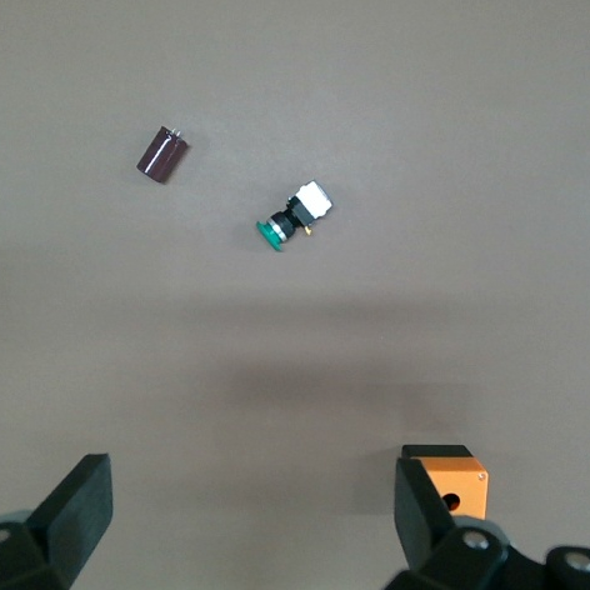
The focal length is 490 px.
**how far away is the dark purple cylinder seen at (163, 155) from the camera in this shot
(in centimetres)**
49 centimetres

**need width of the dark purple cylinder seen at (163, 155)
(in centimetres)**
3 centimetres

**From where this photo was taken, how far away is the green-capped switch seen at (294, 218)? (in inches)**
20 inches

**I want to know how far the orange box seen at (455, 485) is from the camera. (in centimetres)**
50 centimetres

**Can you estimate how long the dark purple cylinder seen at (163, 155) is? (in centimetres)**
6 centimetres

